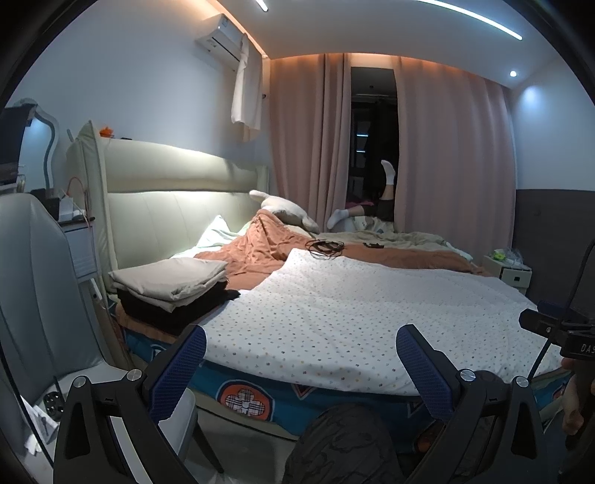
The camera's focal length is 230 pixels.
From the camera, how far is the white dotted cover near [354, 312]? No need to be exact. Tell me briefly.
The depth is 0.7 m.
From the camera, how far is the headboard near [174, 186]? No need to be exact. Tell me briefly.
The depth is 1.0 m.
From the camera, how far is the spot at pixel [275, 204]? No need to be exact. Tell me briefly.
The depth is 1.4 m.
